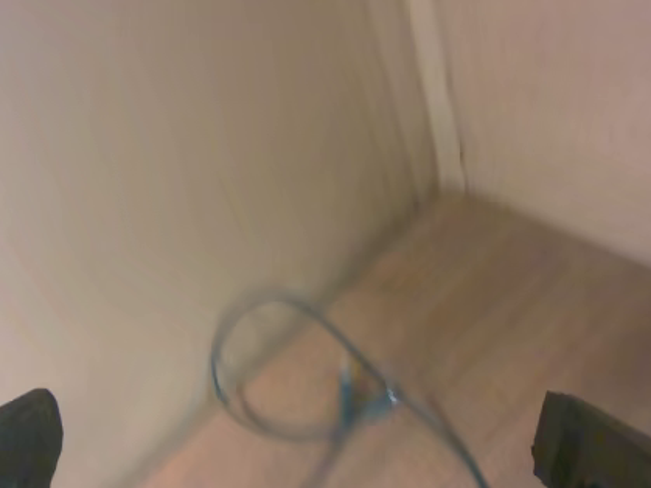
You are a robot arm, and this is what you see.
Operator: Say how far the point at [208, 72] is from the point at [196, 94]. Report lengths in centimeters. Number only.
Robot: 1.6
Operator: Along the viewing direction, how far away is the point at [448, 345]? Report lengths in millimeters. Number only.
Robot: 394
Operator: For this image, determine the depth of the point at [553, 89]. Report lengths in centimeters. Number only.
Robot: 35.0
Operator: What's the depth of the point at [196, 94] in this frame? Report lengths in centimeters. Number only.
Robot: 31.3
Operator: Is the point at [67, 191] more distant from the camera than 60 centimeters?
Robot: No
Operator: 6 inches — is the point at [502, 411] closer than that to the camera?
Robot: No
